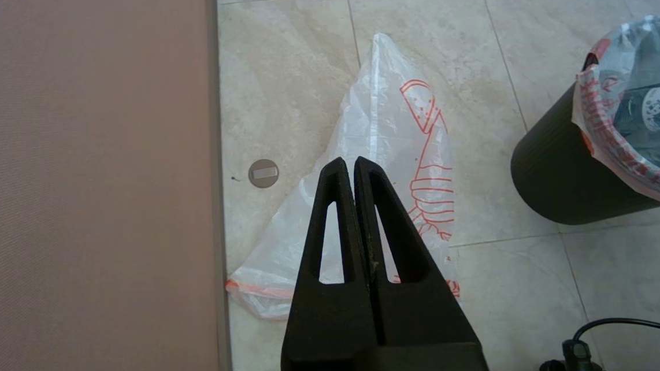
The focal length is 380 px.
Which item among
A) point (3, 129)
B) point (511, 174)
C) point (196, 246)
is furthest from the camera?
point (511, 174)

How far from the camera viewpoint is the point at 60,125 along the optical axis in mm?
283

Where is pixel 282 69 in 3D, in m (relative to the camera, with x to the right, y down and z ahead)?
(-0.105, -0.252, 0.813)

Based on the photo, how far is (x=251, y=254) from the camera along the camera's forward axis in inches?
23.99

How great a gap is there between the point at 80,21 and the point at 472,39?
0.781 m

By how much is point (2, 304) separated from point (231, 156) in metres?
0.526

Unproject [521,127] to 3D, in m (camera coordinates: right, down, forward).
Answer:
(0.384, -0.117, 0.775)

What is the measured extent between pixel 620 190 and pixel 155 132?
0.587 m

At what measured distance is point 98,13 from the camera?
34.7 cm

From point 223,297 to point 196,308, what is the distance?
0.111m

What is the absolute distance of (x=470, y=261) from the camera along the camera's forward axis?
674 mm

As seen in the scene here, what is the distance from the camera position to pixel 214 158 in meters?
0.673

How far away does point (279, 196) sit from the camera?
0.706 metres

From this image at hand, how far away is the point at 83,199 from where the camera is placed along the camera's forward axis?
29.9cm

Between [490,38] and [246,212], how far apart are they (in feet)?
2.170

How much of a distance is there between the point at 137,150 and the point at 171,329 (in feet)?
0.673

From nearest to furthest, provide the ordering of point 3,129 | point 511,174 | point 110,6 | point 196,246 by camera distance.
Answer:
point 3,129
point 110,6
point 196,246
point 511,174

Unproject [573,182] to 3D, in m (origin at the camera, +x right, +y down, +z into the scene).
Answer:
(0.351, -0.005, 0.556)

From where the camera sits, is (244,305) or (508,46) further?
(508,46)

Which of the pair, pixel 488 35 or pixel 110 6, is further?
pixel 488 35

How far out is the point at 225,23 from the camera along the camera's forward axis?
2.808ft

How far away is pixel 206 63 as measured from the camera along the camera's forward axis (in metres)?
0.704
